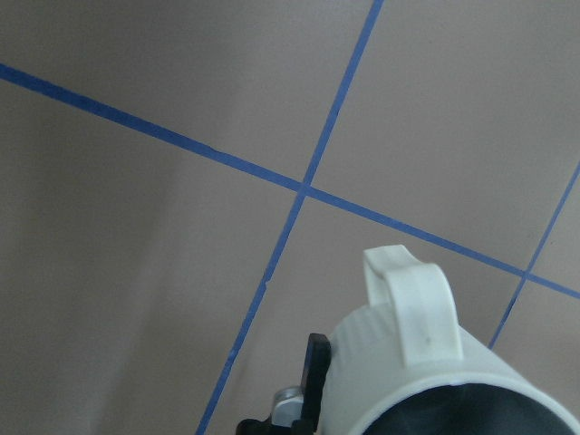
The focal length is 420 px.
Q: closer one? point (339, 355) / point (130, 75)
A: point (339, 355)
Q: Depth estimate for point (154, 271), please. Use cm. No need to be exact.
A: about 37 centimetres
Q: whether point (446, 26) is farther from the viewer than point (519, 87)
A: no
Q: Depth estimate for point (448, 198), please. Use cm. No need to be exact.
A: about 49 centimetres
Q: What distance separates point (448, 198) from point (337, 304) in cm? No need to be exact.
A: about 18 centimetres
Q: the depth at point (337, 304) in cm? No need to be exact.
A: about 47 centimetres
